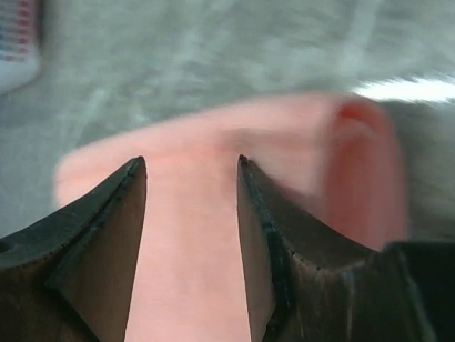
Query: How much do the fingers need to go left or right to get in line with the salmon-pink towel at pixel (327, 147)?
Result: Approximately 40 millimeters right.
